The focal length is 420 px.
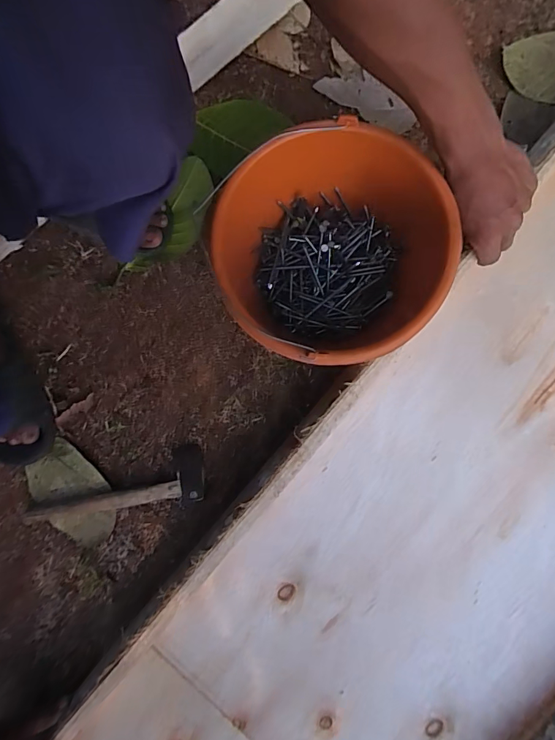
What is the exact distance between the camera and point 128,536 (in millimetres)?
608

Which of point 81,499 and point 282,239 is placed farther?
point 81,499

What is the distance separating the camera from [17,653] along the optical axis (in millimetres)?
624

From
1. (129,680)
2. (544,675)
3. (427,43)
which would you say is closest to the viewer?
(427,43)

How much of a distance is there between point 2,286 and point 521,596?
83.8 centimetres

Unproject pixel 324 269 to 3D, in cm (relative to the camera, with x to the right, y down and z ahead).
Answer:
(5.9, -12.5, 52.4)

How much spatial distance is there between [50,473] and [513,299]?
2.239 ft

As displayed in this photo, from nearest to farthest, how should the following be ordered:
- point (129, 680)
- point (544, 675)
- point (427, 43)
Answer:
point (427, 43)
point (544, 675)
point (129, 680)

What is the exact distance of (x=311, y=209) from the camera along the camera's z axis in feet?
1.739

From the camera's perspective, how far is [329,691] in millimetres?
558

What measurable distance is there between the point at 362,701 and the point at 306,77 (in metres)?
0.866

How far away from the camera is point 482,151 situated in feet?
1.280

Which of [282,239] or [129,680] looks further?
[129,680]

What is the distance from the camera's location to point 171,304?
2.010 feet

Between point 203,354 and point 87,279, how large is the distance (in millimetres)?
208

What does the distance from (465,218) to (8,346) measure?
642mm

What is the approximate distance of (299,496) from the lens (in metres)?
0.563

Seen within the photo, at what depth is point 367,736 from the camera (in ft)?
1.813

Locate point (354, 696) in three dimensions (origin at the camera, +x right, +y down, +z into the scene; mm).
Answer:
(102, 431, 555)

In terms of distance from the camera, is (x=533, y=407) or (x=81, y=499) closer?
(x=533, y=407)

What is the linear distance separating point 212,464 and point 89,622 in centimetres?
29.1

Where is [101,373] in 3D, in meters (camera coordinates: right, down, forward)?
(-0.257, 0.006, 0.615)

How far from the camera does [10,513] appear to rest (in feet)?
2.041
